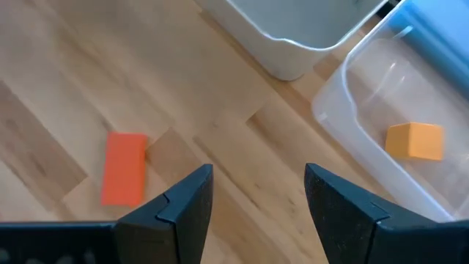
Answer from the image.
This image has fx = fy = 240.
Dragging the mouse pointer from the red bar near (123, 168) to the orange block near (415, 141) in this image, which way would it move, left or right? Format: JSON
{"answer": "right"}
To carry the orange block near (415, 141) over to the red bar near (123, 168), should the arm head toward the right side of the frame? Format: JSON
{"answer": "no"}
